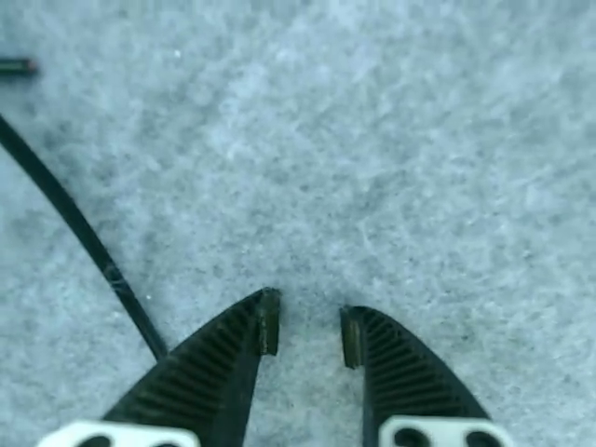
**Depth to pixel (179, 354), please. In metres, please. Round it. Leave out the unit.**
0.10

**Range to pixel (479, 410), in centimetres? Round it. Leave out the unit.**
8

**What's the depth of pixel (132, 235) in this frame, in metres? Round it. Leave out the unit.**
0.14

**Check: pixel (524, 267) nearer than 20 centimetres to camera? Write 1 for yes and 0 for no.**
1

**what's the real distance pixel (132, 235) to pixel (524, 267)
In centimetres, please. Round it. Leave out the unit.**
13

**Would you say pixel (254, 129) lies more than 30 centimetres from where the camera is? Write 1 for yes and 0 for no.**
0

